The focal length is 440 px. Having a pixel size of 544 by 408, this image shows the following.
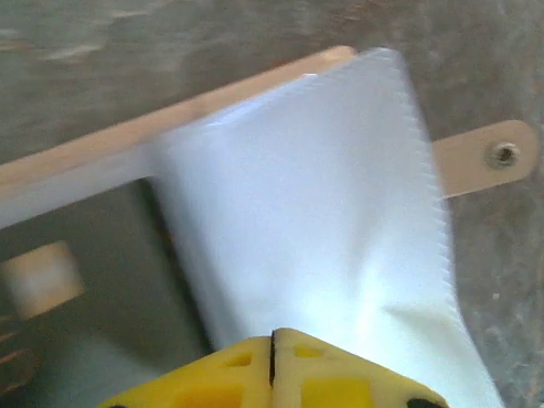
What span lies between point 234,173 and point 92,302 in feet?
0.15

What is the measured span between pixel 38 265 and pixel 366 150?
0.10 m

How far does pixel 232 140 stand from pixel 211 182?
1.3 cm

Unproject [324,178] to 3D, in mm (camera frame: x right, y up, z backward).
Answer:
(16, 8, -131)

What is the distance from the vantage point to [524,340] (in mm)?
223

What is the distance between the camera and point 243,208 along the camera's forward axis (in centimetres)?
11.4

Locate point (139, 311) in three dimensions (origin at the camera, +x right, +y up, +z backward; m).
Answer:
(-0.030, -0.024, -0.098)

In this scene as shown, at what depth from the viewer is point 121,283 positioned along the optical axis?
96mm

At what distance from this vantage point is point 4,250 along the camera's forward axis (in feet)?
0.27

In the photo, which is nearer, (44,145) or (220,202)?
(44,145)

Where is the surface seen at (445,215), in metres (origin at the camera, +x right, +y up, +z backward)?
(0.071, -0.005, -0.177)

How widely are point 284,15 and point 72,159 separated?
2.98 inches

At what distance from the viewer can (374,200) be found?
0.475ft

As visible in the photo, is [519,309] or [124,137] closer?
[124,137]

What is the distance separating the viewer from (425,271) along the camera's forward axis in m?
0.16

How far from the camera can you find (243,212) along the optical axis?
11.4 centimetres

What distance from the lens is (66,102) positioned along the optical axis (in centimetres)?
9.0

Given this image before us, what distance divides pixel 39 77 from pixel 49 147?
0.046ft

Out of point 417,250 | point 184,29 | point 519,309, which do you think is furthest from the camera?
point 519,309

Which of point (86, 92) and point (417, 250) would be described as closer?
point (86, 92)

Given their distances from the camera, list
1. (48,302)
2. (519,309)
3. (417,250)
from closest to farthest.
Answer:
(48,302) → (417,250) → (519,309)

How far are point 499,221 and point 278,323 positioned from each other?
0.473 feet

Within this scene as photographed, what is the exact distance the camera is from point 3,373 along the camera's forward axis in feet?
0.27
